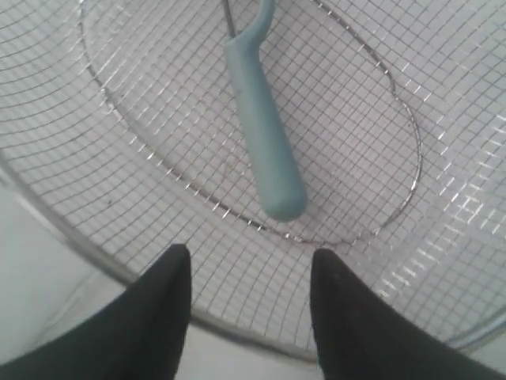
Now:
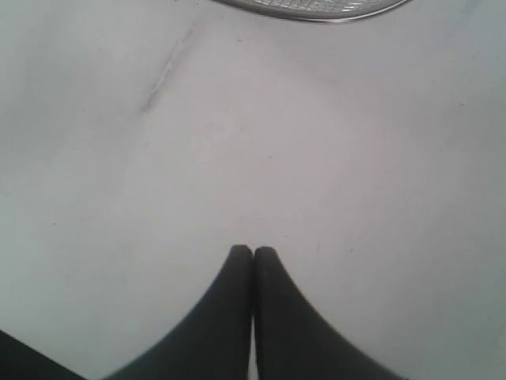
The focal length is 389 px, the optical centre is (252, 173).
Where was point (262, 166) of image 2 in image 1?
out of view
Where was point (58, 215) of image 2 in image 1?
out of view
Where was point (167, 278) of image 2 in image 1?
out of view
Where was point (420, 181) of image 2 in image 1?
out of view
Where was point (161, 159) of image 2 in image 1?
out of view
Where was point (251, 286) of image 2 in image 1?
on the gripper
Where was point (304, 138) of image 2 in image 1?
out of view
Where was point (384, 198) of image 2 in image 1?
out of view
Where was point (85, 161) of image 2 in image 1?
out of view
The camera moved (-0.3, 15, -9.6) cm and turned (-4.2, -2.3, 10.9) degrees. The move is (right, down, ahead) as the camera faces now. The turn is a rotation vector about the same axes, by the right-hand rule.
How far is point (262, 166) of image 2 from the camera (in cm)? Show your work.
In image 1: out of view, so can't triangulate
Estimated depth ~ 30.9 cm
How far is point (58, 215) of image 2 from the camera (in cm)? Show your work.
In image 1: out of view, so can't triangulate
Estimated depth ~ 32.1 cm
